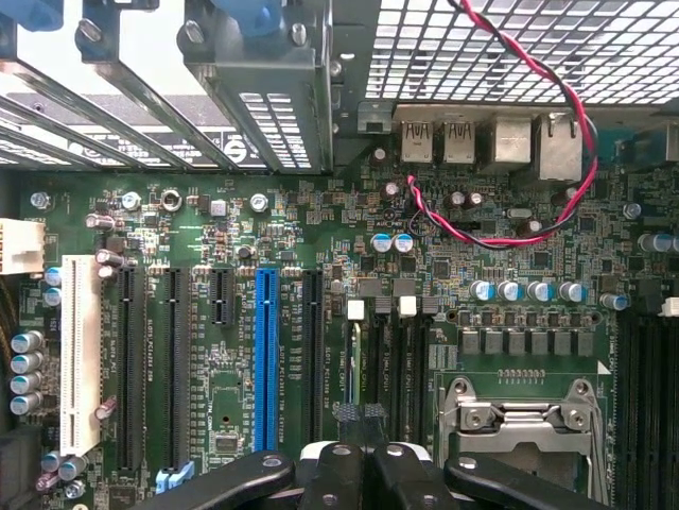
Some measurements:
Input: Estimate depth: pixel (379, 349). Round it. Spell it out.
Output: nineteen centimetres
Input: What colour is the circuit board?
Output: Green
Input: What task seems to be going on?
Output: Working on a computer's memory slots
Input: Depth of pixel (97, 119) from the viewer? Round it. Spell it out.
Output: twelve centimetres
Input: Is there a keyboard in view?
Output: No, there is no keyboard in view.
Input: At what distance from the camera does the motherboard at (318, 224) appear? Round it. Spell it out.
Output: nineteen centimetres
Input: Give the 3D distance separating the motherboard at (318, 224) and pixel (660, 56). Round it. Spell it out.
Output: thirteen centimetres
